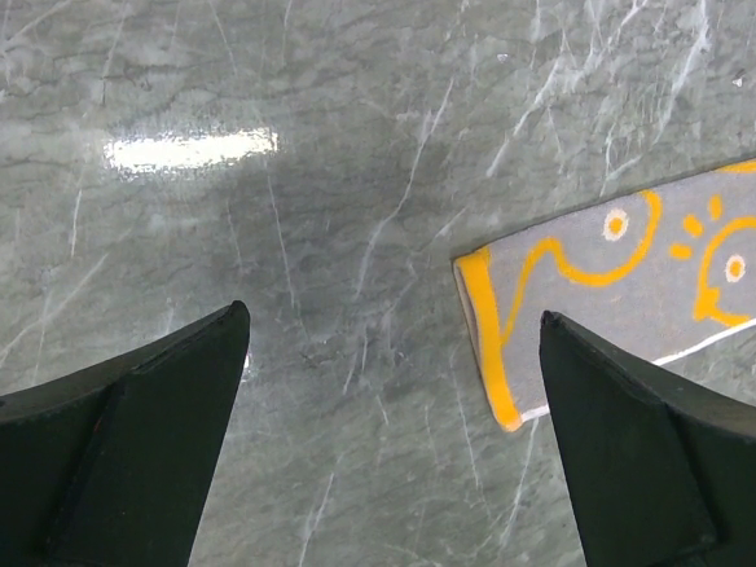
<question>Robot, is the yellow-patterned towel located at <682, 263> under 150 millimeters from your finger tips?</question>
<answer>Nope</answer>
